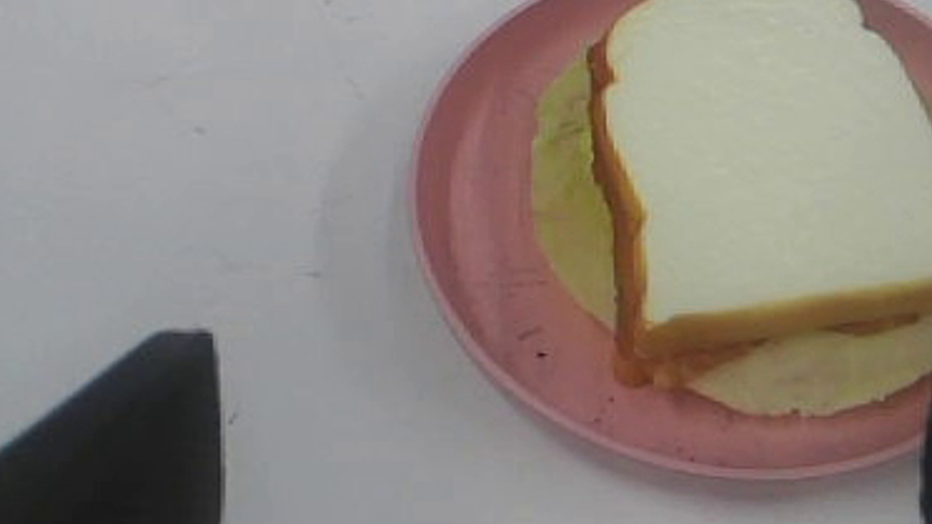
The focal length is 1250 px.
Prompt: Is the thick white-bread sandwich at pixel (787, 166) leftward or rightward of the gripper?
Response: Right

Prompt: Would a 400 millimetres advance of the TCP along its approach vector fall short of the thick white-bread sandwich at pixel (787, 166)?
Response: No

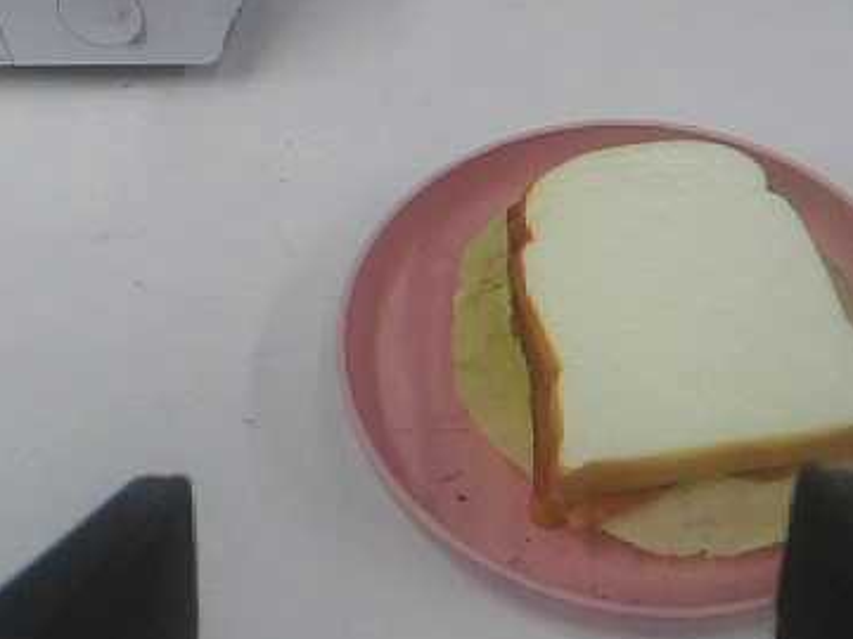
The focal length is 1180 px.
Prompt: Is the round pink plate at pixel (399, 384) leftward or rightward of the gripper?
Response: Left

Prompt: Would a 200 millimetres advance of the TCP along its approach vector fall short of the round pink plate at pixel (399, 384)?
Response: Yes

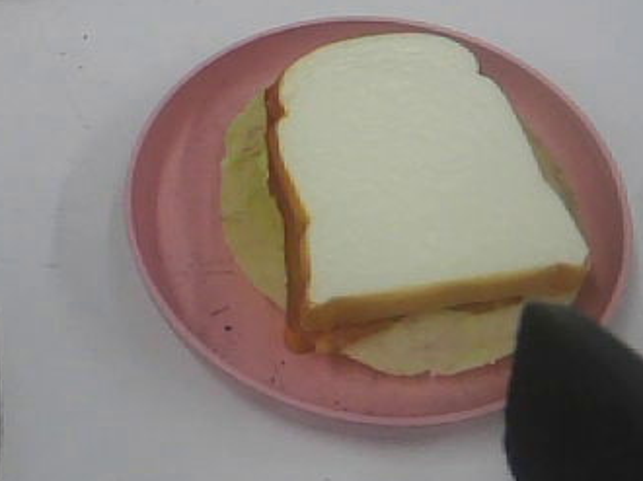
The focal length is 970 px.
Prompt: Is the sandwich at pixel (419, 184) leftward or rightward of the gripper?
Response: Right

Prompt: Would a 310 millimetres advance of the TCP along its approach vector fall short of the sandwich at pixel (419, 184)?
Response: No

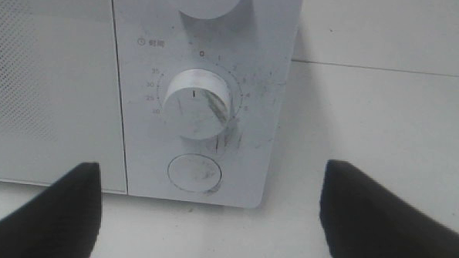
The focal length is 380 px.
Prompt: Would a 68 millimetres advance of the TCP along its approach vector fall short of the round button?
Response: Yes

